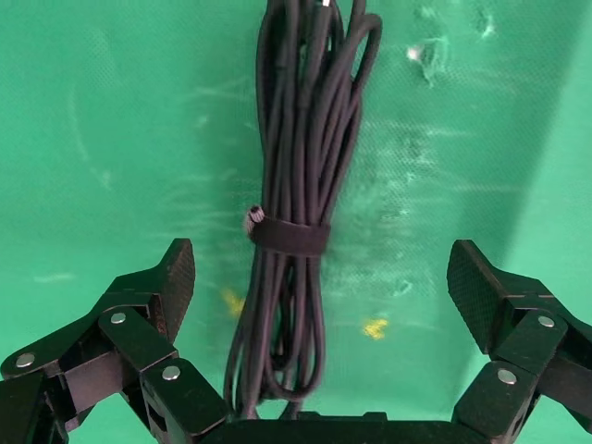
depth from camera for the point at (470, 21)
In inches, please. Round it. 6 inches
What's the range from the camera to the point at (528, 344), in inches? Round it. 4 inches
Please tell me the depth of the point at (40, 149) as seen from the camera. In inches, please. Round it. 7 inches
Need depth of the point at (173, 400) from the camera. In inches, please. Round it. 3 inches
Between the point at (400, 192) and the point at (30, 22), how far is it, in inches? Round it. 6 inches
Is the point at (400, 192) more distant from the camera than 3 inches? yes
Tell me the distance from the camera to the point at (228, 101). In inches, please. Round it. 6 inches
